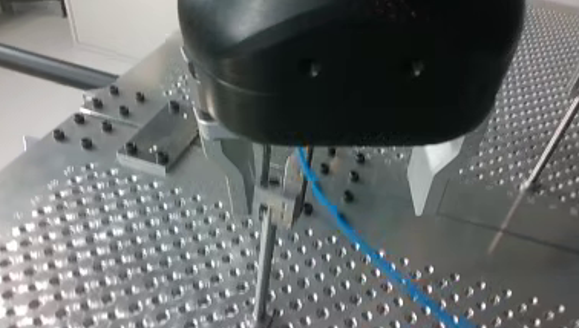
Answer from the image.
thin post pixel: column 264, row 276
